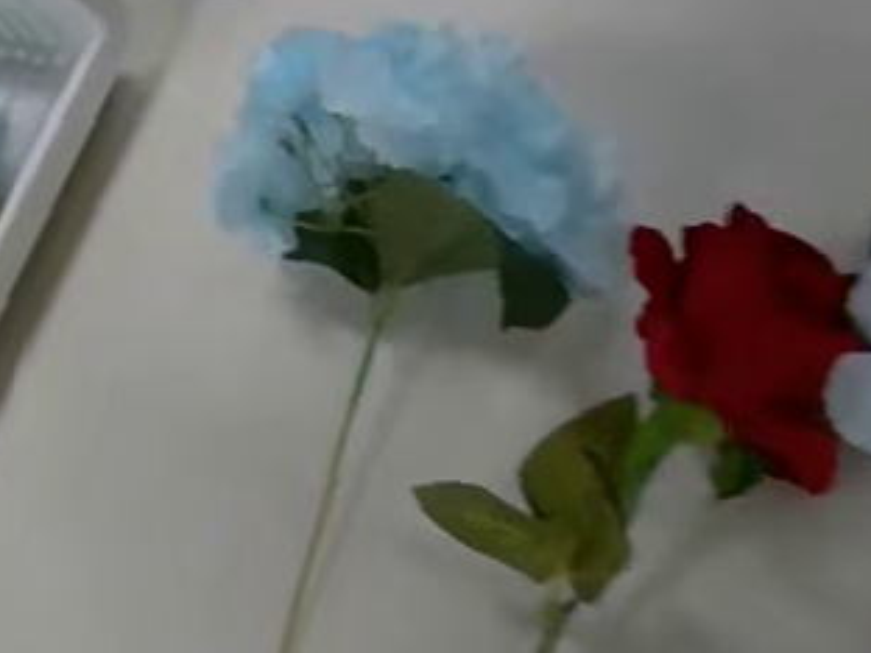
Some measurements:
> Where the red flower at column 752, row 325 currently is, that's where the flower stem at column 556, row 618 should go; what's the move in the camera's left/right, up/down and forward/back directions? [metres] Count right and up and forward as positive. Format: JSON
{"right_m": 0.039, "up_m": 0.093, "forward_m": -0.075}
> In the picture, would the green leaf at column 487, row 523 be moved right or left to get to the blue flower at column 305, row 115? Format: JSON
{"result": "left"}
> The green leaf stays where it is. Does the blue flower at column 305, row 115 need to move up or down in the image to get there? Format: JSON
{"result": "down"}
